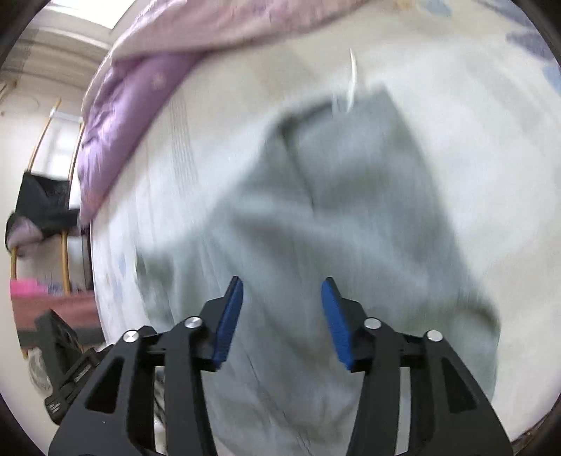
the spot at pixel x=384, y=314 to the spot at pixel x=330, y=401 straight line (m): 0.095
the spot at pixel x=274, y=201 depth from viewpoint (m): 0.184
the spot at pixel x=330, y=401 observed depth (m): 0.140
